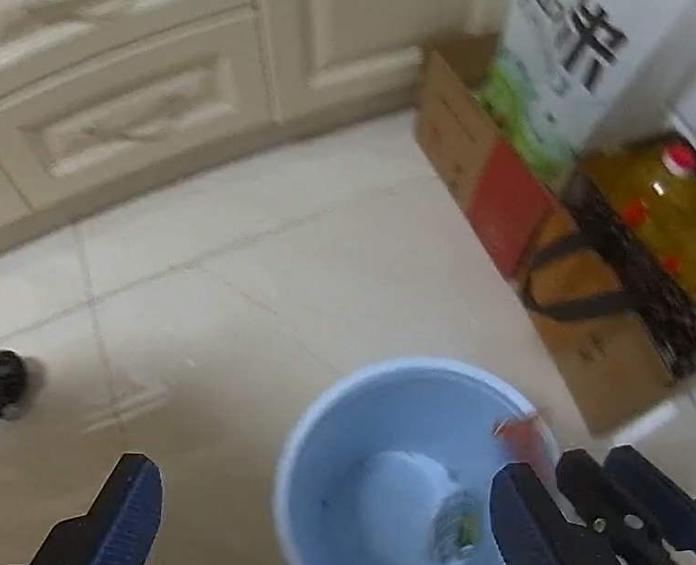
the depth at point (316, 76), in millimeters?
I'd say 774 mm.

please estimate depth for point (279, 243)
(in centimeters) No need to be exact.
The depth is 84 cm.

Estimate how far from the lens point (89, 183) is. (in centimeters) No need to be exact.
I'd say 75 cm.

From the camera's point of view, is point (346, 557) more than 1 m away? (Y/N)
N

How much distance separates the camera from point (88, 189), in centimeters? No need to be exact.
Estimated at 77 cm.

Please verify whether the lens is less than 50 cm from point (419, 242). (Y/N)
N

